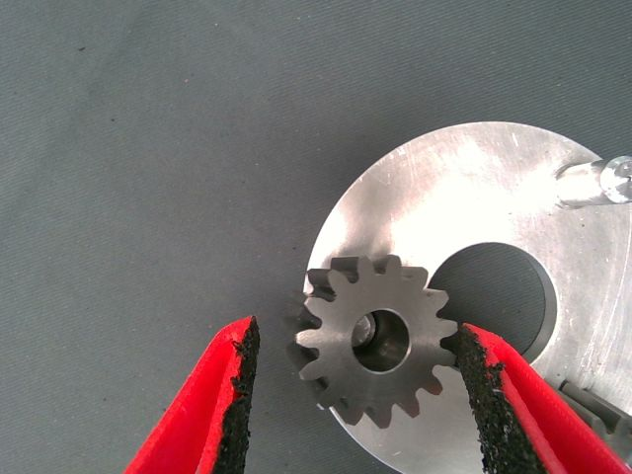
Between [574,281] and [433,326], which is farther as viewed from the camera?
[574,281]

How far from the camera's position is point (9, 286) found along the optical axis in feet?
0.455

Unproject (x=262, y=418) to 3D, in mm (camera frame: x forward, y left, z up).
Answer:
(145, 23, -67)

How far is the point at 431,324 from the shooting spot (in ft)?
0.299

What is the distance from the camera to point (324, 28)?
5.47 inches

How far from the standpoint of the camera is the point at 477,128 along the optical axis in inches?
5.26

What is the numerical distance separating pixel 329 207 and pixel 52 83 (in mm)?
108

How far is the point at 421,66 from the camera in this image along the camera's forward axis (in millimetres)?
141

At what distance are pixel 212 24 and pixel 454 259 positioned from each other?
12.3cm

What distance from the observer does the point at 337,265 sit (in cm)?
10.7

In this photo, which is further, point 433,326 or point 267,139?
point 267,139

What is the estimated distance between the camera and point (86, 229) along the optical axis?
5.45 inches

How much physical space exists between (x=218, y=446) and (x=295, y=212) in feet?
0.299

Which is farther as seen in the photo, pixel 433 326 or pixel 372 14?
pixel 372 14

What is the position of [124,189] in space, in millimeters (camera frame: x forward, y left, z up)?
(138, 72, 19)

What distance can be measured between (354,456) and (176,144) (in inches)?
5.28

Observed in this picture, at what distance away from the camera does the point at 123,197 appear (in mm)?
138

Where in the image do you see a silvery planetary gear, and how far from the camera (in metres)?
[366, 339], 0.100 metres
